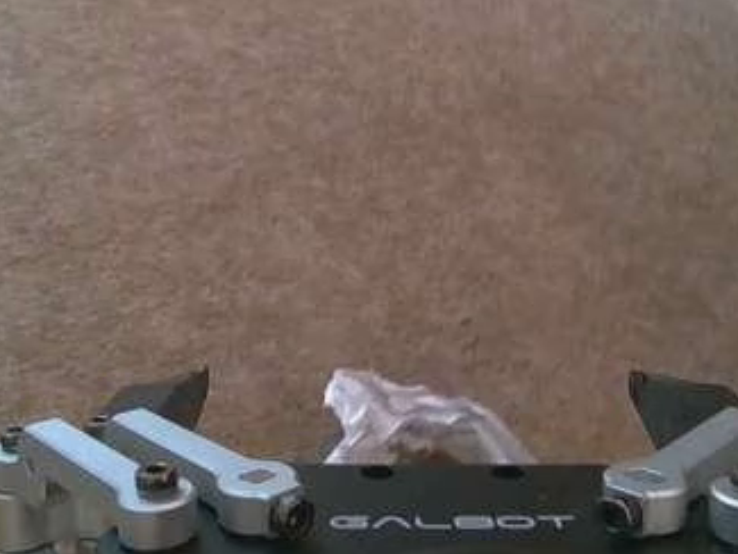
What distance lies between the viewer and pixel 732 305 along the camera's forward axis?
12.43 inches

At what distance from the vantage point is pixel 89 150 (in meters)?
0.32

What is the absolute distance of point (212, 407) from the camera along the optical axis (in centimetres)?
27.2

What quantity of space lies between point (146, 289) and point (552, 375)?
0.13 meters

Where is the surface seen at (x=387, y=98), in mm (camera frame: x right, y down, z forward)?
(7, -74, 361)

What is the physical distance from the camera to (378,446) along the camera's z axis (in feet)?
0.82

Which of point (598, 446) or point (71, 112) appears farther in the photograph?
point (71, 112)

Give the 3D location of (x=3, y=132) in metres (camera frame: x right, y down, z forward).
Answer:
(-0.135, -0.054, 0.325)

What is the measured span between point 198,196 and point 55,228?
0.163 feet

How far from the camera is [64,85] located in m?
0.34

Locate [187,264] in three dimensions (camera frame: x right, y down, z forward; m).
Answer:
(-0.061, -0.005, 0.299)

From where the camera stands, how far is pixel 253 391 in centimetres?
27.3

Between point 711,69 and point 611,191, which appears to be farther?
point 711,69

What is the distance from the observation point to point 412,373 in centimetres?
28.4

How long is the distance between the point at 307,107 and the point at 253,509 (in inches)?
9.72

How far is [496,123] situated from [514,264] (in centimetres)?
7.3

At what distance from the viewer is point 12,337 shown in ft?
0.90

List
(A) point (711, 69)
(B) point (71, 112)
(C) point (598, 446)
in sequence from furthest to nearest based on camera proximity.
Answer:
(A) point (711, 69) > (B) point (71, 112) > (C) point (598, 446)

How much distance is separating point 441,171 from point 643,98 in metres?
0.11

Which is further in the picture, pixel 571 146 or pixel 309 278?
pixel 571 146

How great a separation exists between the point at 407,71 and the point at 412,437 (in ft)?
0.58

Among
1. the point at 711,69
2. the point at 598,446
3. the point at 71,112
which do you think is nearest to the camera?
the point at 598,446

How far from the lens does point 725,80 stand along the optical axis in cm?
39.6
